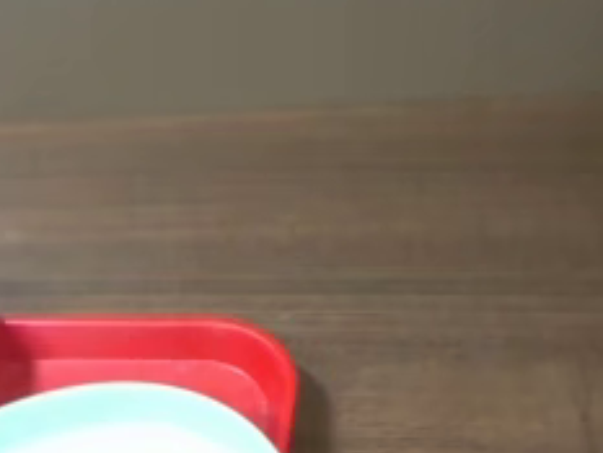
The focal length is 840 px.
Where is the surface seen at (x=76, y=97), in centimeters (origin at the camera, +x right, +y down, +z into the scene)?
(-17.8, -10.3, 65.6)

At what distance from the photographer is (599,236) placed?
456 mm

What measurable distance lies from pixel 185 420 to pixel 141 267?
15.8 centimetres

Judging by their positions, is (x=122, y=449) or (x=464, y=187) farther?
(x=464, y=187)

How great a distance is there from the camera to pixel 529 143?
1.819 ft

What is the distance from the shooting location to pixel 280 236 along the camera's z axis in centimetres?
48.5

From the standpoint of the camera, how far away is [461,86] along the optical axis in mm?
622

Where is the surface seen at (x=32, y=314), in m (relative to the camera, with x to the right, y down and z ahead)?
(-0.141, 0.045, 0.443)

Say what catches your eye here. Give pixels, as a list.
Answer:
- red tray [166, 374]

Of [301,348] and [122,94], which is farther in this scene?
[122,94]

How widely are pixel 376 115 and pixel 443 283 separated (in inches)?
8.37

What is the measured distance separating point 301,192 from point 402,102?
0.15 meters

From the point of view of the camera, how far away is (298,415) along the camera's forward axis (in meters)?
0.36

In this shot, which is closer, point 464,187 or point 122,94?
point 464,187

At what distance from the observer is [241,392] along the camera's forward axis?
0.38 m

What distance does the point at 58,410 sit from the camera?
0.34 meters

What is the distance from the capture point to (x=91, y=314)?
0.44 meters

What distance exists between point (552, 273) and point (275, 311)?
14.2 cm
